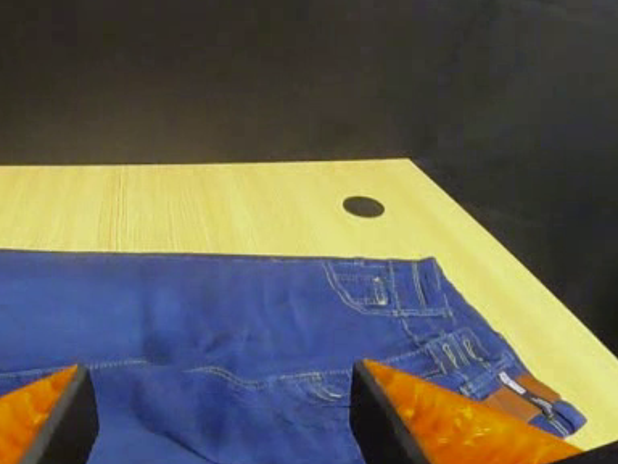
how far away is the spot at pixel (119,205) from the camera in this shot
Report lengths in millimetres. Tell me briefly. The depth at the spot at pixel (119,205) is 520mm.
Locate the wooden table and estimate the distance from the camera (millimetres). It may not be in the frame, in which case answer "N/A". (142,194), 545mm
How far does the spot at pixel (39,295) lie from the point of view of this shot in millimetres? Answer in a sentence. Along the camera's viewing axis, the spot at pixel (39,295) is 382mm out.
